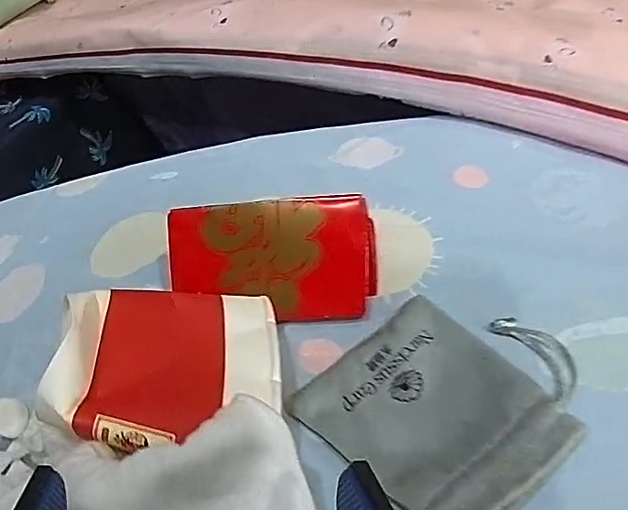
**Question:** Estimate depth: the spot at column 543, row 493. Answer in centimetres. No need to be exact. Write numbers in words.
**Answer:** eighteen centimetres

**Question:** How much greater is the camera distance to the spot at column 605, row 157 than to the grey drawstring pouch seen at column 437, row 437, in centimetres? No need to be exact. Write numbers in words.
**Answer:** ten centimetres

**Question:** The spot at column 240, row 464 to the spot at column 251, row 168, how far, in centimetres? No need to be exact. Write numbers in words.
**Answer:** twenty-two centimetres

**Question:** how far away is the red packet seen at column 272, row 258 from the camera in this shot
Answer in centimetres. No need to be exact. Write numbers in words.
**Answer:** twenty-five centimetres

